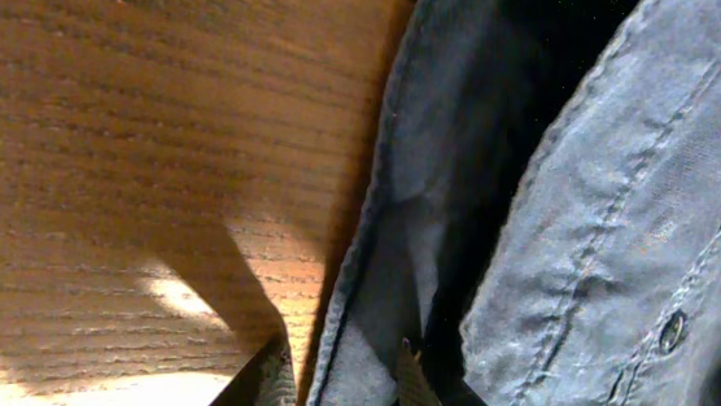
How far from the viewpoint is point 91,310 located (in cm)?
6.9

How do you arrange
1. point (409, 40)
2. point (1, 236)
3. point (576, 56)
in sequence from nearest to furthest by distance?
1. point (1, 236)
2. point (409, 40)
3. point (576, 56)

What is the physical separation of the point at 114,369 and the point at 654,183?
0.521 ft

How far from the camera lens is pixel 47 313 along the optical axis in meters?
0.066

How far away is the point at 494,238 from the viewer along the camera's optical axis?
113mm

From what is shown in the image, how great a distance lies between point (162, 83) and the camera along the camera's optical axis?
61mm

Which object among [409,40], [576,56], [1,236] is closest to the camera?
[1,236]

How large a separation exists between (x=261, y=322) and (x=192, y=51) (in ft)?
0.178

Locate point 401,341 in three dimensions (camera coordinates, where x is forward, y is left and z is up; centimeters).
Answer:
(10.4, -1.0, -3.4)

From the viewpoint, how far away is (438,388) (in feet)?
0.231

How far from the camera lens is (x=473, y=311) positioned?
0.370 feet

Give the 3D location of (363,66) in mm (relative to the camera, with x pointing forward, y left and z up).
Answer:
(76, 0, 24)

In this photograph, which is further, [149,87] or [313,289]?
[313,289]

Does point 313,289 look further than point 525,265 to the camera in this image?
No

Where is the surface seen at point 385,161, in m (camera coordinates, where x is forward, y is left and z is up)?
(0.086, -0.005, 0.008)

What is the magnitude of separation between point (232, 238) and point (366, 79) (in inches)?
1.50

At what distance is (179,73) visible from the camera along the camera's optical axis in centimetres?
6.2

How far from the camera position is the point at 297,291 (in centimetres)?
8.9

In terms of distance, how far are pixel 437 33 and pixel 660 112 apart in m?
0.086

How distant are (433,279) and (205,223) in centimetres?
5.7

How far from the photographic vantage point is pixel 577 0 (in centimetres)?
10.1

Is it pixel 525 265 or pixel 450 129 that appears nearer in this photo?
pixel 450 129

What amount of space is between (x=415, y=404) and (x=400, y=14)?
0.227 feet
